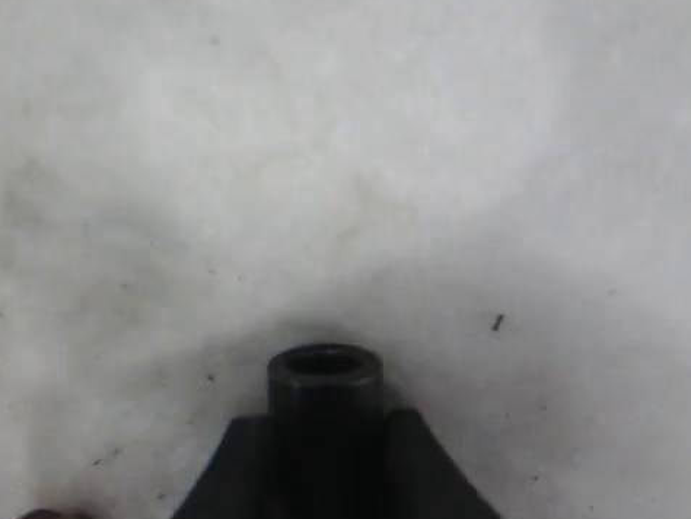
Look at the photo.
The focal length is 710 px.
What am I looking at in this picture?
A dark, hollow-ended cylinder sits between two black gripper fingers, in front of a pale, greyish-white surface with a few dark specks.
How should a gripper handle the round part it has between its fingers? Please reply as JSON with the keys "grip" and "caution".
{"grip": "Hold it by its outer sides with a finger on each side", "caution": "Keep the grip steady so the smooth round part doesn't slip or tilt, and leave the open end clear"}
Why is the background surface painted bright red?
It isn't red; the surface is a pale greyish white.
Checking: how far is the spot at (486, 301) from my camera right now, in millimetres?
around 108 mm
